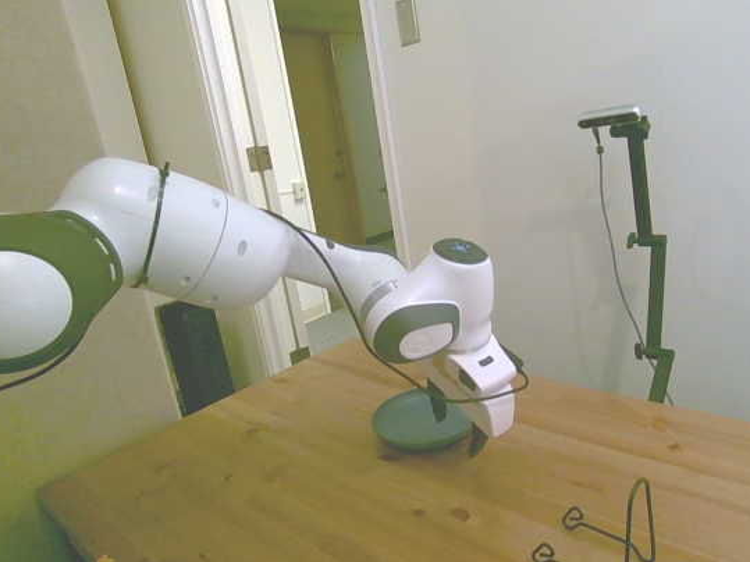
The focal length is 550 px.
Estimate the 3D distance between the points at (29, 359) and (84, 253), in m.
0.075
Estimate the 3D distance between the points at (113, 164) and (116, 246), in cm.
6.7
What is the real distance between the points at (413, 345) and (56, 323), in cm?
36.2
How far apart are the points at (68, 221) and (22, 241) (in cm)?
4.2
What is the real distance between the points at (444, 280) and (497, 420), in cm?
20.9
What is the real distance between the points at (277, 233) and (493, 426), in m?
0.382
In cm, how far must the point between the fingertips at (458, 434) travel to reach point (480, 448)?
5.3
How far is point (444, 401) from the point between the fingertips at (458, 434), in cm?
5.6
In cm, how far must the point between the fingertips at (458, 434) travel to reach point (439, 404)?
5.7
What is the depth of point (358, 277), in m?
0.686
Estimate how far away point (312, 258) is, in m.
0.650
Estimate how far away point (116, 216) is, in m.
0.419
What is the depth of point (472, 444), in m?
0.806
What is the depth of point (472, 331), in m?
0.693
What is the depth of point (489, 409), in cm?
70.1
